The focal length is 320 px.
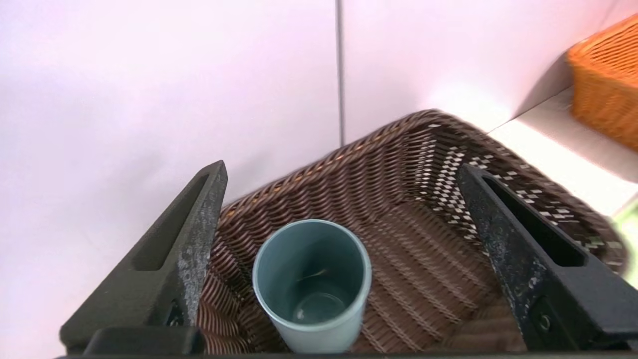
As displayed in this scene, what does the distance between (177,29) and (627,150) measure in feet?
1.686

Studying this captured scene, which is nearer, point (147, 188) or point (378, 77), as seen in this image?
point (147, 188)

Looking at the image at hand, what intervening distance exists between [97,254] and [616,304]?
10.39 inches

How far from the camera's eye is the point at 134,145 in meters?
0.185

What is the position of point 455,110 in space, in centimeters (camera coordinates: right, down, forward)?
(15.1, -7.8, 35.3)

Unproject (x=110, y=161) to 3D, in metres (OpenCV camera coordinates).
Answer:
(-0.119, -0.012, 0.183)

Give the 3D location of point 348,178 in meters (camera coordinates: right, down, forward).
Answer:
(0.027, -0.003, 0.290)

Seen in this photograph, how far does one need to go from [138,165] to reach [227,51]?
0.284 ft

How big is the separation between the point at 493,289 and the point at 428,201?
0.104m

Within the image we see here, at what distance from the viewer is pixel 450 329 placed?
27.4 cm

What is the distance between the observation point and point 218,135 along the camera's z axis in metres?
0.211

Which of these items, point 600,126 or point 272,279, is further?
point 600,126

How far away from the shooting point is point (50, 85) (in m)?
0.146

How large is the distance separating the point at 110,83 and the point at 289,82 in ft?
0.336

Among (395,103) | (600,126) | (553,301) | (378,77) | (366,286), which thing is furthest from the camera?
(600,126)

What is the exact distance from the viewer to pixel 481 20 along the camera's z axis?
278 millimetres

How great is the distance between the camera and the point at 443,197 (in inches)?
13.00

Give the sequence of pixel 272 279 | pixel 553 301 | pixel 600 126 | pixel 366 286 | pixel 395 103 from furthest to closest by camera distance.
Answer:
1. pixel 600 126
2. pixel 395 103
3. pixel 272 279
4. pixel 366 286
5. pixel 553 301

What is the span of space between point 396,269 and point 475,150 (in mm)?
133

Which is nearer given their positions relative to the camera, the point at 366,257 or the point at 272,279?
the point at 366,257

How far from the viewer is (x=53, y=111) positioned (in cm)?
15.3

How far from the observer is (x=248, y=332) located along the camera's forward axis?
0.929 feet

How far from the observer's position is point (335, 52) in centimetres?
21.9
